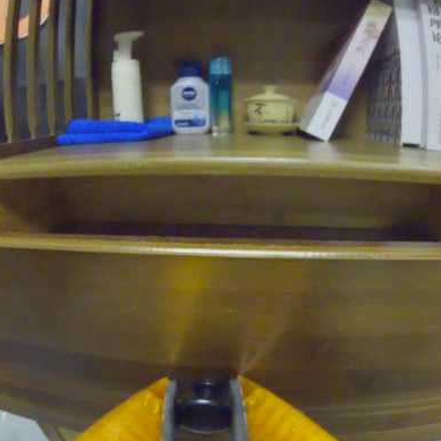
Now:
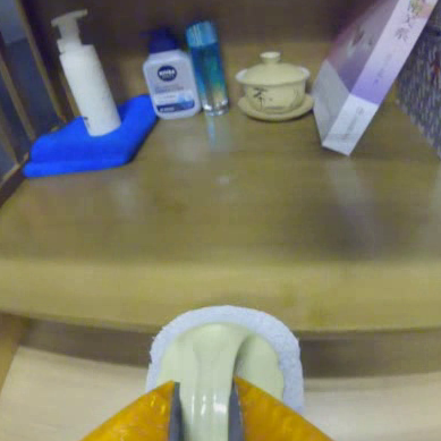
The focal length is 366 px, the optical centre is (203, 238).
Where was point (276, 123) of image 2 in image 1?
[269, 135]
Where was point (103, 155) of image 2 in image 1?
[127, 131]
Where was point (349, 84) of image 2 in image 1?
[325, 88]
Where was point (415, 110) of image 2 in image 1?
[380, 127]
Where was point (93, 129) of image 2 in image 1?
[122, 119]
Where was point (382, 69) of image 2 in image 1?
[348, 74]
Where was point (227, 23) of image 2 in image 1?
[239, 64]
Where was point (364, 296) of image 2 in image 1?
[343, 162]
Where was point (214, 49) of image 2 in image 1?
[227, 82]
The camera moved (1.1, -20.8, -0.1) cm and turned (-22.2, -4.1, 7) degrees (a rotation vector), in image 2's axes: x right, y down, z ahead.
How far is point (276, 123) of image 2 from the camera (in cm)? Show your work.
Same point in image 1: (269, 135)
Lens distortion: too large to triangulate
Depth by eye ≈ 39.5 cm
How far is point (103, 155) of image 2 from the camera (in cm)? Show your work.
Same point in image 1: (127, 131)
Lens distortion: too large to triangulate
Depth by eye ≈ 37.1 cm
